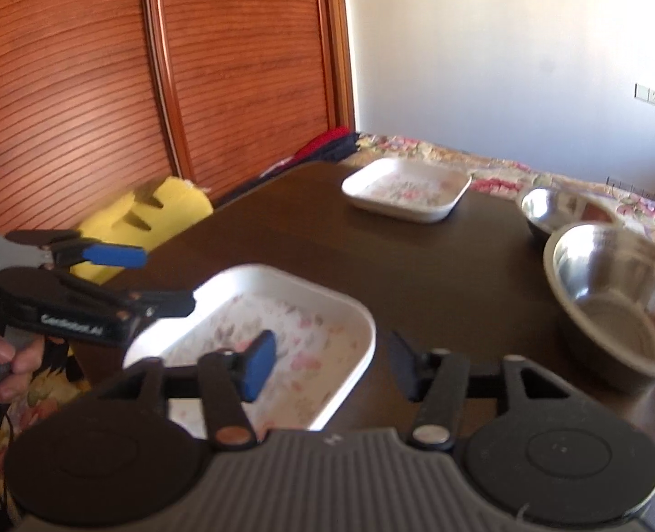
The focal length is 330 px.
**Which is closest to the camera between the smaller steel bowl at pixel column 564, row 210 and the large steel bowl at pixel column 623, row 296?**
large steel bowl

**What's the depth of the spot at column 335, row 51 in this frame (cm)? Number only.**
112.5

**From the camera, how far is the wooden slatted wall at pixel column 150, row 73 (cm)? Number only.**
68.3

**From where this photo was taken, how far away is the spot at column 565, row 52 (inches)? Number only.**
47.2

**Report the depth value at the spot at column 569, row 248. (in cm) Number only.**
22.3

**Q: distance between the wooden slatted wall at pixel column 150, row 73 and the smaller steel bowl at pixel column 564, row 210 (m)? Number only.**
0.927

